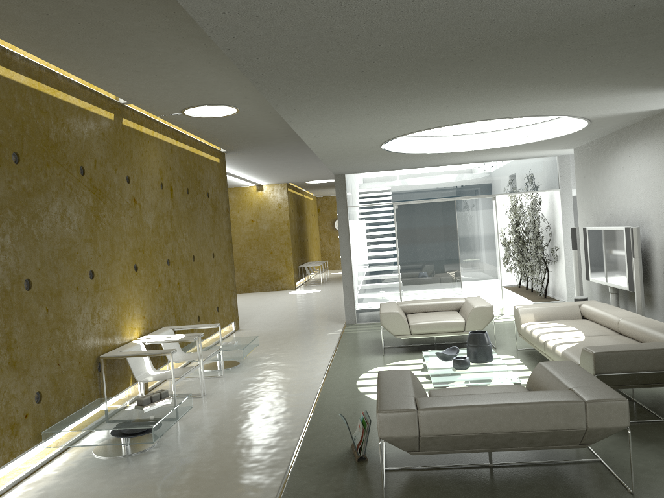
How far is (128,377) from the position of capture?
6149 mm

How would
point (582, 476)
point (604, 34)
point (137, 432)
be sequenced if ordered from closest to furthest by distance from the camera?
point (604, 34), point (582, 476), point (137, 432)

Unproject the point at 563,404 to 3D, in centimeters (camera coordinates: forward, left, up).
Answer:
(338, -136, -92)

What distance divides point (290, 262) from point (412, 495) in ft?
46.8

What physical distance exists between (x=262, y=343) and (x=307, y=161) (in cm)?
509

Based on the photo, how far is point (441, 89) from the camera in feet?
14.4

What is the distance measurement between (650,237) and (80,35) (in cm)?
629

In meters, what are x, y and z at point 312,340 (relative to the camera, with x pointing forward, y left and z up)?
(9.10, 0.30, -1.44)

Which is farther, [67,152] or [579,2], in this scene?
[67,152]

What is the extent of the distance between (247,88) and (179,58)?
49.4 inches

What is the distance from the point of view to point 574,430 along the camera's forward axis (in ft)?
11.1

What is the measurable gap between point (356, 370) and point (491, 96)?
11.8 ft

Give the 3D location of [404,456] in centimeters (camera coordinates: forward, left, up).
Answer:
(422, -53, -152)

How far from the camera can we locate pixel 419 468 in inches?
157

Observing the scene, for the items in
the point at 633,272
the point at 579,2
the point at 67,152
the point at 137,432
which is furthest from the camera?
the point at 633,272

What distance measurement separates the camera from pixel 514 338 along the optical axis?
8.01m

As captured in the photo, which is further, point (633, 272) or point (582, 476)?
point (633, 272)

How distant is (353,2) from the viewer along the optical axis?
2.59m

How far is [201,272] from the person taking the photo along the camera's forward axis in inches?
349

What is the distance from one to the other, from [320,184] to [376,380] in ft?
43.8

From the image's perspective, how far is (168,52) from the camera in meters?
4.86

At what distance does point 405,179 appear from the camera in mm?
10210
